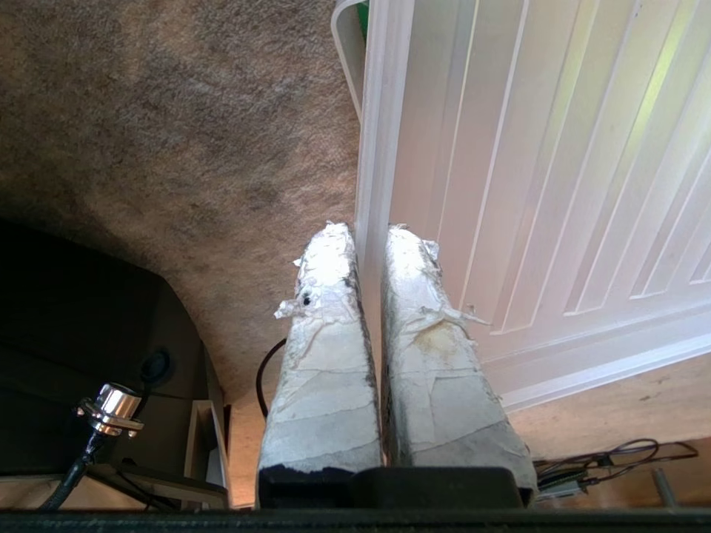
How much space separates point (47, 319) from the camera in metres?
0.346

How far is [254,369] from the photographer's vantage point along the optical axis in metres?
0.676

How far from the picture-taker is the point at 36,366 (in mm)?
303

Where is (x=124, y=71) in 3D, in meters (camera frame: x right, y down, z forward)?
(-0.156, -0.132, 0.314)

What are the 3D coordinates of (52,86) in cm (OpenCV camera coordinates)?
(-20.9, -12.4, 31.7)

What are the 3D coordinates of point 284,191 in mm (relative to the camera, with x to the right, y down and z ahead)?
(-61, -65, 412)

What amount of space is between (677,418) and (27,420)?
1.188 metres

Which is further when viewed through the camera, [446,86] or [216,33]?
[216,33]

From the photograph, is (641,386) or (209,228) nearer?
(209,228)

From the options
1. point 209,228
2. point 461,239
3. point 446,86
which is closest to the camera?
point 446,86

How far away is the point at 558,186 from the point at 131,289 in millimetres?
378

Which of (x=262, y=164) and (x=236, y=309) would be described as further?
(x=236, y=309)

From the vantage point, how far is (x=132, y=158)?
1.213ft

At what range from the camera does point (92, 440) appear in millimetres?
268

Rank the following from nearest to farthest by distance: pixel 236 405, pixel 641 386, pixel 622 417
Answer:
pixel 236 405 → pixel 641 386 → pixel 622 417

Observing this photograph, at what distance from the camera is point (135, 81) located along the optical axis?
0.320 m

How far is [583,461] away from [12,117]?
54.60 inches

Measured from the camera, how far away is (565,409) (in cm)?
94.5

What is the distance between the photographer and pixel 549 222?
0.659 ft

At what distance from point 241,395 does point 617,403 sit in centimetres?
71.5

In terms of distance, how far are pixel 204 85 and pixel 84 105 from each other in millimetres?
89

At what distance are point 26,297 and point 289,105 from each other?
0.249 meters

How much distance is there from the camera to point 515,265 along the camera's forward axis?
0.208 m
